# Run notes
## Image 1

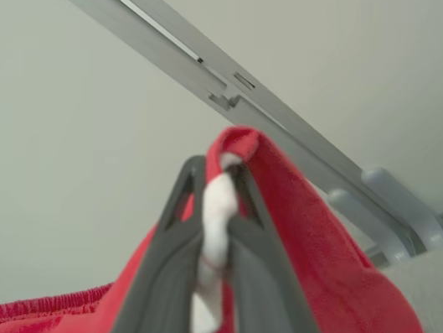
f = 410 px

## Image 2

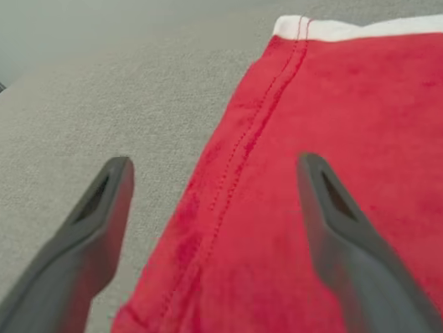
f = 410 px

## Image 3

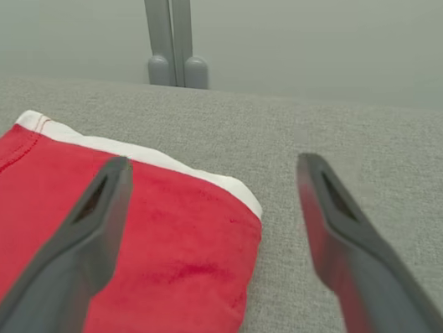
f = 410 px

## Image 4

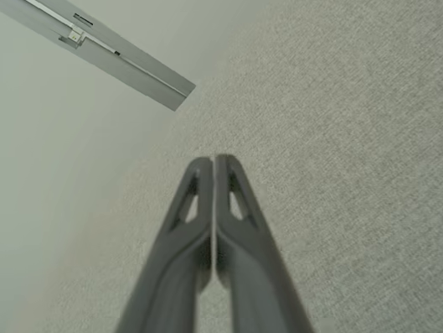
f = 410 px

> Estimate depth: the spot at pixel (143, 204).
0.396 meters or so.
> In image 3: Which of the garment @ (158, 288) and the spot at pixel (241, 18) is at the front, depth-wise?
The closer one is the garment @ (158, 288).
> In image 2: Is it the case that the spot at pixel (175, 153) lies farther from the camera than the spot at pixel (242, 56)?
no
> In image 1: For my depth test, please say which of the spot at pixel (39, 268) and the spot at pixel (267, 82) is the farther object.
The spot at pixel (39, 268) is the farther one.
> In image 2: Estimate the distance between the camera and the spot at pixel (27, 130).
Estimated at 0.395 meters.
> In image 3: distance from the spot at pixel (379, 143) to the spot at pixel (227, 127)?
It comes to 0.116 meters.
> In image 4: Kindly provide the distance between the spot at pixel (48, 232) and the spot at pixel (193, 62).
Around 0.551 meters, point to point.
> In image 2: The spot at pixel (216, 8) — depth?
0.723 meters from the camera.
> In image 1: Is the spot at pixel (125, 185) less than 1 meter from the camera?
yes
